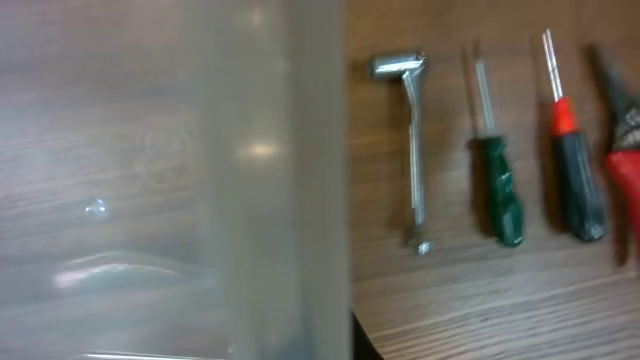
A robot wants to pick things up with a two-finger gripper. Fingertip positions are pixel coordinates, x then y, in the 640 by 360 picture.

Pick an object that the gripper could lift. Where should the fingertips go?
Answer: [[344, 67], [442, 74]]

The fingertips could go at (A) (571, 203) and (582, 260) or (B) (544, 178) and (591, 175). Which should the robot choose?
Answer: B

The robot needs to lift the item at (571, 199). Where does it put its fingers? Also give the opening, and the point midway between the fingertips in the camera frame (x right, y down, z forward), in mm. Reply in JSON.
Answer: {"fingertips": [[537, 214], [605, 201]], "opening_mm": 55, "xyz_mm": [174, 19, 224]}

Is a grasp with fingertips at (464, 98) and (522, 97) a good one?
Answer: No

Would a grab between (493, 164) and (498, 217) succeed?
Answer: No

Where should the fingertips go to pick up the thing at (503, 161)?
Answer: [[468, 195], [520, 186]]

